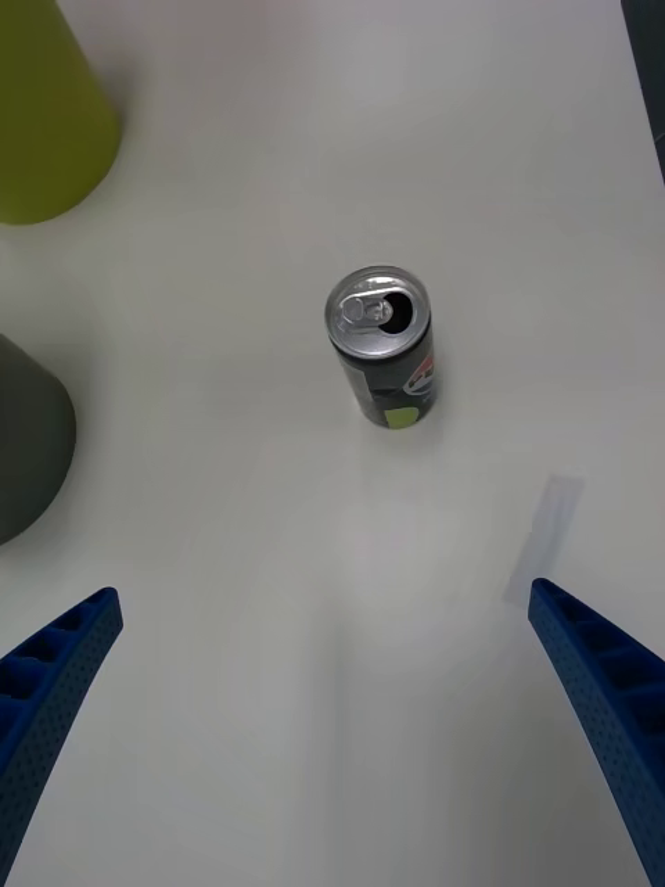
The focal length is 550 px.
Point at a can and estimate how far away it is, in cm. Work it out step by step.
Location: (381, 330)
Opposite edges: (337, 350), (431, 344)
Size in the image = sqrt((431 - 337)^2 + (350 - 344)^2) = 94 px
Physical size: about 4.8 cm
Depth = focal length * physical size / size in the image = 550 * 4.8 / 94 = 28.1 cm
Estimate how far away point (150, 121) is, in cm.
49.1
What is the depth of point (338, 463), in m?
0.36
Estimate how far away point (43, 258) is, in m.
0.47
